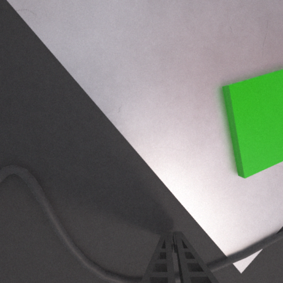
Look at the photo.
The scene depth at the tile at 267,119 is 0.148 metres.
Of the two, the spot at 258,178 and the spot at 194,29, the farther is the spot at 258,178.
Along the camera's viewing axis, the spot at 260,30 is 0.144 metres out.
The segment joining the tile at 267,119 and the spot at 241,255 has a length of 0.110 metres.
